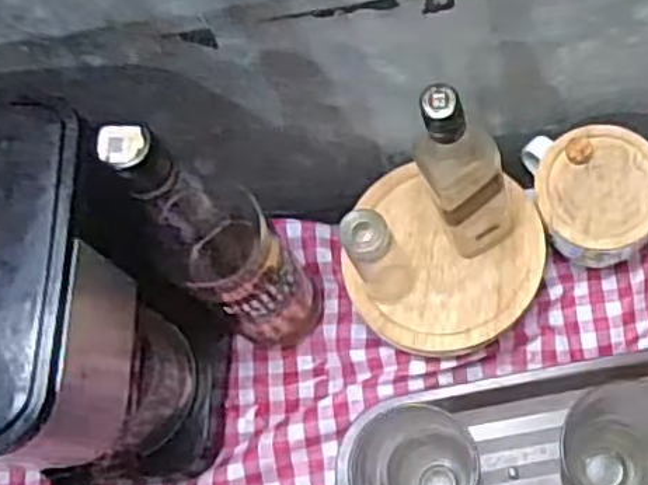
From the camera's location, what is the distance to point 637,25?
1.716 feet

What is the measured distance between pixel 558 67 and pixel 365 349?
26.0cm

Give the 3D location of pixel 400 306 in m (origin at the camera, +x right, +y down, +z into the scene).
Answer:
(0.059, 0.048, 0.604)

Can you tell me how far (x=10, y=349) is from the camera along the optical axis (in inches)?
16.94

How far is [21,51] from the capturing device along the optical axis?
1.705 feet

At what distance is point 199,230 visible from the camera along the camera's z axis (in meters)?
0.506

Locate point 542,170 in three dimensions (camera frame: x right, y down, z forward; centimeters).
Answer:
(16.4, -5.4, 59.1)

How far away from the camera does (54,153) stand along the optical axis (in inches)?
18.27

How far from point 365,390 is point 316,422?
0.044 metres

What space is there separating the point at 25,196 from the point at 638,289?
43.1 cm

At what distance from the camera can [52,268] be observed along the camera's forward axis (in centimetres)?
44.8

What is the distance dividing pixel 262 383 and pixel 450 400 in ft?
0.496

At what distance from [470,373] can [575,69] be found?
0.798 feet

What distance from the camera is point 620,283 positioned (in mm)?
617

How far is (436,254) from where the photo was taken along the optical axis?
2.008 feet

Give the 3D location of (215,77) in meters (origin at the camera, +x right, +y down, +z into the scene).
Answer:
(-0.064, -0.104, 0.554)

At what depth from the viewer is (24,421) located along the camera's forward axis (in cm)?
42.7
